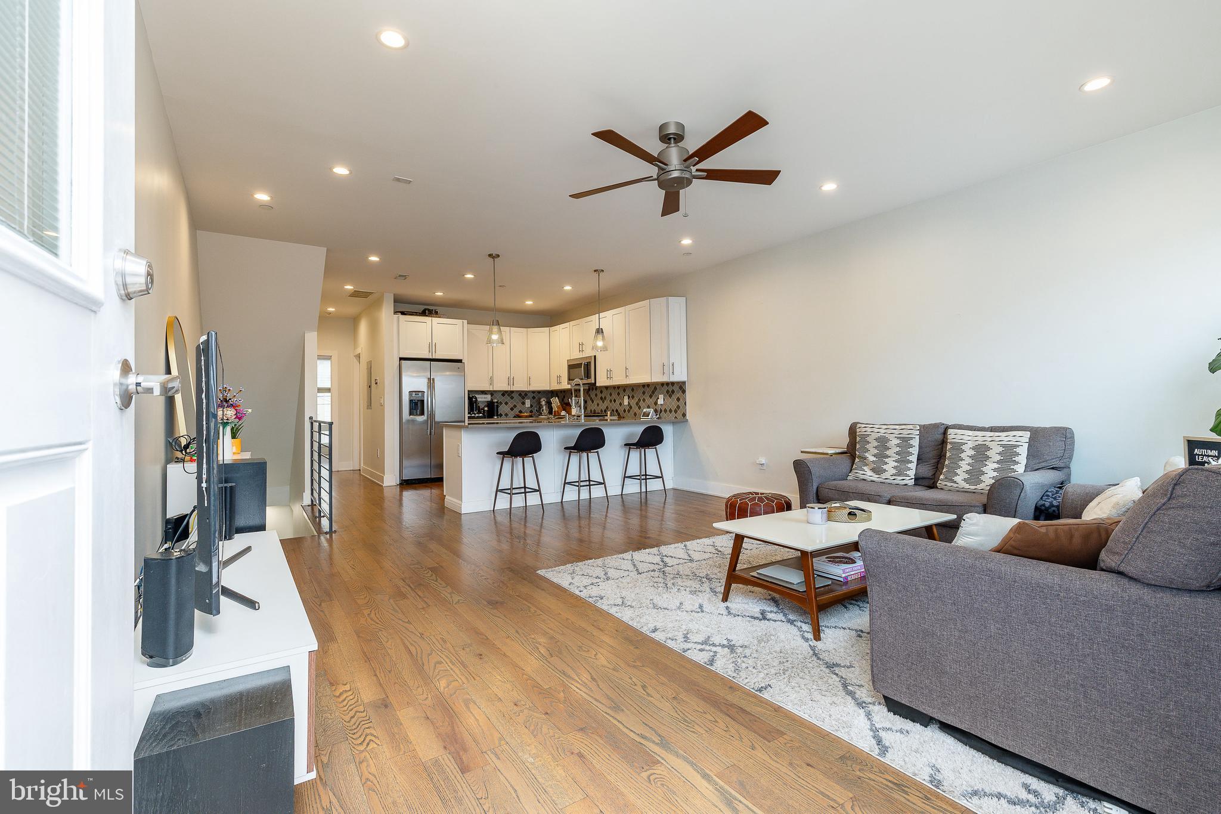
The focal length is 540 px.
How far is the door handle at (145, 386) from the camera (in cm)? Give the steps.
Edges: (117, 385), (180, 386)
Actual size ≈ 8.0 cm
Apparent size = √((180 - 117)² + (386 - 385)²) = 63 px
Depth = focal length · actual size / apparent size = 540 · 8.0 / 63 = 68.6 cm
